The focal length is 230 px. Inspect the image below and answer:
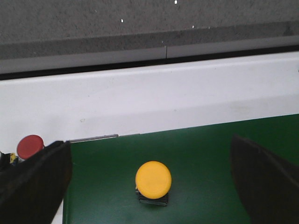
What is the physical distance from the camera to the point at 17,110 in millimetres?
450

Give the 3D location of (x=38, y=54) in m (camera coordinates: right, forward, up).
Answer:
(-0.215, 0.446, 0.091)

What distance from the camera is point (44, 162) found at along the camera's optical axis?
7.6 centimetres

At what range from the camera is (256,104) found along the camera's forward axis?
44.6cm

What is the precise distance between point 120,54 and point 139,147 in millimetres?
222

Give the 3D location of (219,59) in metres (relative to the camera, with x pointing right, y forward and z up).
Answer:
(0.155, 0.513, 0.095)

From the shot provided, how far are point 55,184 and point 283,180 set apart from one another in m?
0.075

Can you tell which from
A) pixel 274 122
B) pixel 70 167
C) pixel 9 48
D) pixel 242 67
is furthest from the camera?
pixel 242 67

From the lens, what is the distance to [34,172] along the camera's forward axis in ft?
0.231

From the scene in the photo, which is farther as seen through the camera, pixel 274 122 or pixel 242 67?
pixel 242 67

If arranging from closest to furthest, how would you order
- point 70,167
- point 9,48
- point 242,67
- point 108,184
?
point 70,167
point 108,184
point 9,48
point 242,67

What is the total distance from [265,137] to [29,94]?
0.440 meters

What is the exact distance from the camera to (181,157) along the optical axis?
12.79 inches

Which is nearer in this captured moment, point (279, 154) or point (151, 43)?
point (279, 154)

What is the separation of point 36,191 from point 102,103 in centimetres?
38.8

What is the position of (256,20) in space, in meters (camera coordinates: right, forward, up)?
(0.201, 0.435, 0.153)

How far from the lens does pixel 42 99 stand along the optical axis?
1.520 feet

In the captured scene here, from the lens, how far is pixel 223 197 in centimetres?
29.7

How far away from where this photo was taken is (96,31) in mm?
425

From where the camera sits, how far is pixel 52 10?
458 millimetres

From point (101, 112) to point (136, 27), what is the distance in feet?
0.573

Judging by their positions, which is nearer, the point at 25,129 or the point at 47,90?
the point at 25,129

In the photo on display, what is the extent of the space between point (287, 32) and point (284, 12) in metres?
0.043
